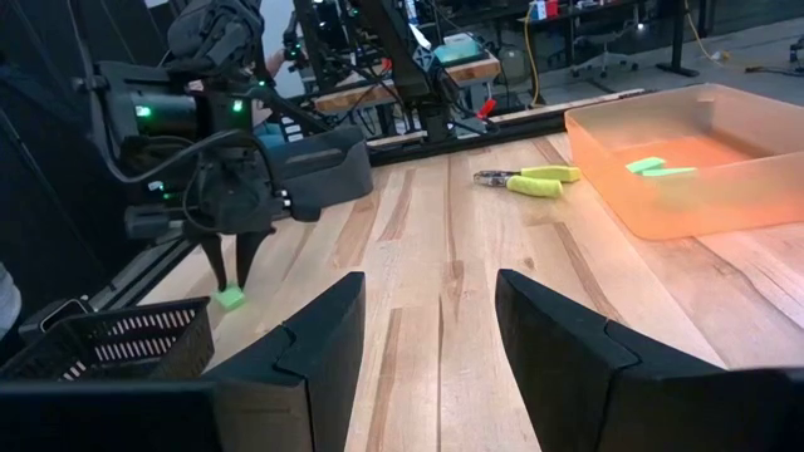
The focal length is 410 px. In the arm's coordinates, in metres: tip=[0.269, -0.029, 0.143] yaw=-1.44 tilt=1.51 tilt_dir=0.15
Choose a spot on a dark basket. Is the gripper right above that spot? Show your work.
Dark basket: at (146, 340)
Spot straight below the gripper: below the picture
Offset right in the picture ≈ -0.278 m
Offset up in the picture ≈ 0.201 m
Picture right, in the arm's axes = (cos(yaw), sin(yaw)) = (cos(-1.44), sin(-1.44)) = (0.130, -0.991)
Picture up, in the arm's axes = (-sin(yaw), cos(yaw)) = (0.991, 0.130)
Move = offset right · picture right + offset up · picture up = -0.278 · (0.130, -0.991) + 0.201 · (0.991, 0.130) = (0.163, 0.302) m
New position = tip + move = (0.269, -0.029) + (0.163, 0.302) = (0.432, 0.273) m
Length of the move = √(0.163² + 0.302²) = 0.343 m
Lined up (within 0.02 m)? 0.343 ≥ 0.02, so no
